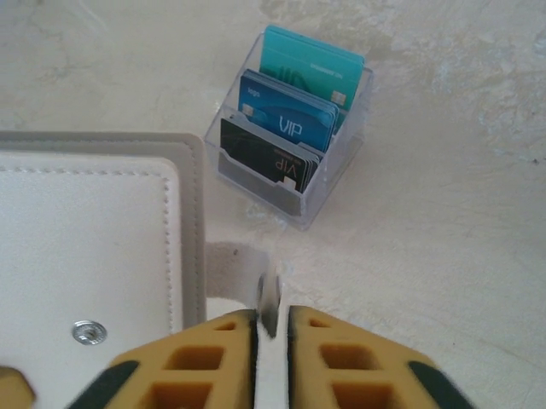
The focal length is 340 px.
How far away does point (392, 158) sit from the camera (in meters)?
0.276

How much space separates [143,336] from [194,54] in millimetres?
353

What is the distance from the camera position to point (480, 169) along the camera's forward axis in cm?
25.3

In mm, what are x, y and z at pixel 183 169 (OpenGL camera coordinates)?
(-22, 8, -83)

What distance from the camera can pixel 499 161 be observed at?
0.251 m

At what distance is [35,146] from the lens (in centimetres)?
7.7

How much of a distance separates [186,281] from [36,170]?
0.145 ft

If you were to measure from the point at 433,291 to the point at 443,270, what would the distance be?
17mm

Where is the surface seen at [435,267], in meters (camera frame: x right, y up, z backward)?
(0.120, -0.048, -0.243)

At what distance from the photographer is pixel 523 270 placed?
22.7 centimetres

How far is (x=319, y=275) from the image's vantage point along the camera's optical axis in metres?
0.266

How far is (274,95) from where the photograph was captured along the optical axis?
25.7 centimetres

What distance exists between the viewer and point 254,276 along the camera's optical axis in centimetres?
28.4

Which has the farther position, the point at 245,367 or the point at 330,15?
the point at 330,15

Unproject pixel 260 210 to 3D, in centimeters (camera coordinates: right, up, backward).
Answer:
(-0.9, -0.7, -29.7)

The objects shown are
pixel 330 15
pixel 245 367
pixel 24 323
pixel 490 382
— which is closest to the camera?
pixel 245 367

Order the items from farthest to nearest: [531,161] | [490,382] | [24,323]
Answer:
[531,161], [490,382], [24,323]

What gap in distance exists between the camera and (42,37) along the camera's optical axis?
0.474 meters

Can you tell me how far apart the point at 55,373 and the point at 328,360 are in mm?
82

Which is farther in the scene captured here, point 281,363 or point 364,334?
point 281,363

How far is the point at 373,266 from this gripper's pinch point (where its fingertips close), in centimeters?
18.1

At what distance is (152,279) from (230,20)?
0.366 m

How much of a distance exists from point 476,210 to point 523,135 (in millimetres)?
69

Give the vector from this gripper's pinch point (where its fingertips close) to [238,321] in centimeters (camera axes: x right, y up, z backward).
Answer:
(-0.9, 0.5, 1.3)

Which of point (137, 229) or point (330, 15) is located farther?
point (330, 15)

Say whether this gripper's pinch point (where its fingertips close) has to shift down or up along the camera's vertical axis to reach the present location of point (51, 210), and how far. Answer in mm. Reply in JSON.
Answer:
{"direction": "up", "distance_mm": 32}

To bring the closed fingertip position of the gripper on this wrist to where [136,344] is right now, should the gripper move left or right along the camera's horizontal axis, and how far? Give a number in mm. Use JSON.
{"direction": "left", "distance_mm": 38}
